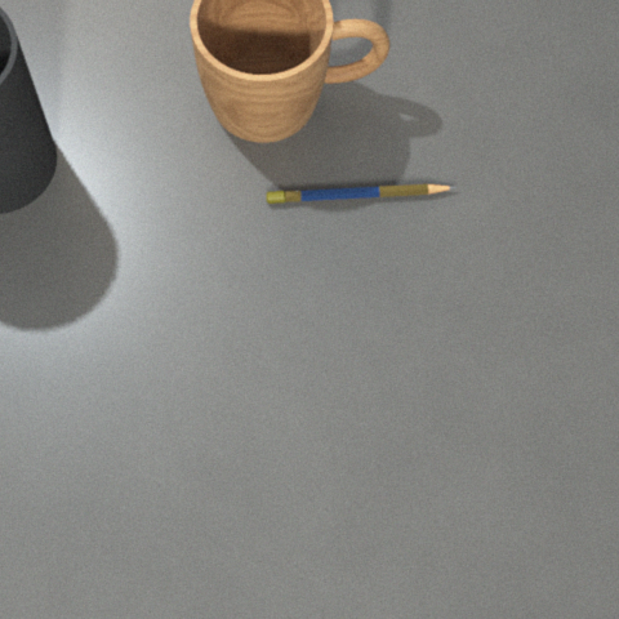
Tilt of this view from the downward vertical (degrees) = 22°
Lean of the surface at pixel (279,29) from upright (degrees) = 7°
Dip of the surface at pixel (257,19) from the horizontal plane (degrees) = 84°
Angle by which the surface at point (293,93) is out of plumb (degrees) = 2°
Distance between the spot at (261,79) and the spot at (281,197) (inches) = 3.1 inches
